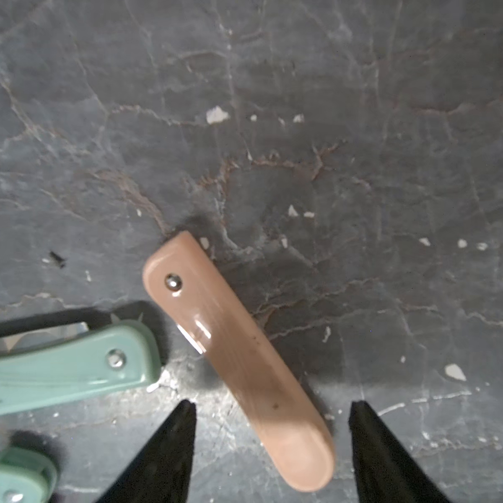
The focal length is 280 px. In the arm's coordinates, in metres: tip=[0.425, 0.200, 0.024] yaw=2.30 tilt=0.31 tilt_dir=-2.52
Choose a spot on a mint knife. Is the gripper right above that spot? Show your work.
Mint knife: pixel (20, 378)
Spot straight below the gripper: (278, 401)
Offset right in the image ≈ -0.086 m
Offset up in the image ≈ 0.012 m
Image right, in the arm's axes = (cos(yaw), sin(yaw)) = (cos(2.30), sin(2.30)) = (-0.666, 0.746)
Image up, in the arm's axes = (-sin(yaw), cos(yaw)) = (-0.746, -0.666)
Move = offset right · image right + offset up · image up = -0.086 · (-0.666, 0.746) + 0.012 · (-0.746, -0.666) = (0.048, -0.072) m
Goal = tip + move = (0.425, 0.200) + (0.048, -0.072) = (0.473, 0.128) m
Distance to move = √(0.048² + (-0.072)²) = 0.087 m
Lined up (within 0.02 m)? 0.087 ≥ 0.02, so no
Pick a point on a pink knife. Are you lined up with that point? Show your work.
Pink knife: pixel (238, 357)
Spot straight below the gripper: (278, 401)
Offset right in the image ≈ -0.014 m
Offset up in the image ≈ 0.016 m
Image right, in the arm's axes = (cos(yaw), sin(yaw)) = (cos(2.30), sin(2.30)) = (-0.666, 0.746)
Image up, in the arm's axes = (-sin(yaw), cos(yaw)) = (-0.746, -0.666)
Move = offset right · image right + offset up · image up = -0.014 · (-0.666, 0.746) + 0.016 · (-0.746, -0.666) = (-0.003, -0.021) m
Goal = tip + move = (0.425, 0.200) + (-0.003, -0.021) = (0.422, 0.179) m
Distance to move = √((-0.003)² + (-0.021)²) = 0.021 m
Lined up (within 0.02 m)? 0.021 ≥ 0.02, so no
